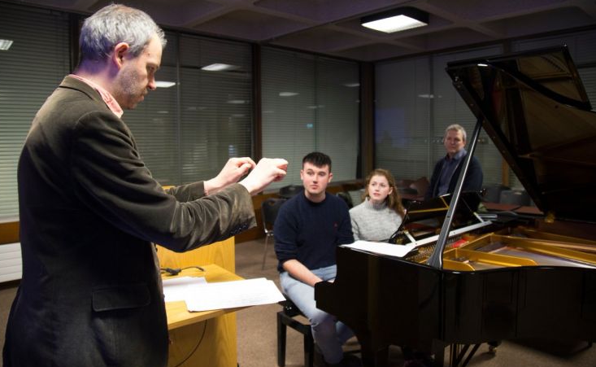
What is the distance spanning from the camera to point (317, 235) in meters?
2.65

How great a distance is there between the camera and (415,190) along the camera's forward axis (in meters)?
5.61

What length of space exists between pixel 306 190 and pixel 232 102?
11.2 ft

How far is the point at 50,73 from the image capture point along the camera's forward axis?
440cm

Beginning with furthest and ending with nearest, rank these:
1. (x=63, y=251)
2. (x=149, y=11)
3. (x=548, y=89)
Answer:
(x=149, y=11), (x=548, y=89), (x=63, y=251)

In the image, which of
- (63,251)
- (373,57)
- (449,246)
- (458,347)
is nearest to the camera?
(63,251)

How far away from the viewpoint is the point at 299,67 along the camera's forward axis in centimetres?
651

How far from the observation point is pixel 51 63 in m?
4.40

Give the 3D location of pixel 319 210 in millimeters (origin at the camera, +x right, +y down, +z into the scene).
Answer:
(130, 159, 2709)

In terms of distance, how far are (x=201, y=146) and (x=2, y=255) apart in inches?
93.2

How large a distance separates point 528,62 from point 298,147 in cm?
496

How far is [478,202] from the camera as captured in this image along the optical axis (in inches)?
111

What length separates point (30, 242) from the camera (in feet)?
3.36

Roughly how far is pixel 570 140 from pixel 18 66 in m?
4.48

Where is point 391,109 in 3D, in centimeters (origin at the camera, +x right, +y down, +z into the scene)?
(147, -116, 719)

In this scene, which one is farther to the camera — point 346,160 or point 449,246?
point 346,160

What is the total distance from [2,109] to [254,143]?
2846mm

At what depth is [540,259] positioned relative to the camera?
92.1 inches

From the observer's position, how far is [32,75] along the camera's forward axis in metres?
4.29

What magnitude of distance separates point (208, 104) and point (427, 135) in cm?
322

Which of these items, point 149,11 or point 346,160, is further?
point 346,160

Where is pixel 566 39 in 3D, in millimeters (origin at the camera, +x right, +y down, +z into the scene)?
(3126, -1678, 5366)

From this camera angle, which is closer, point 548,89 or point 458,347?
point 548,89
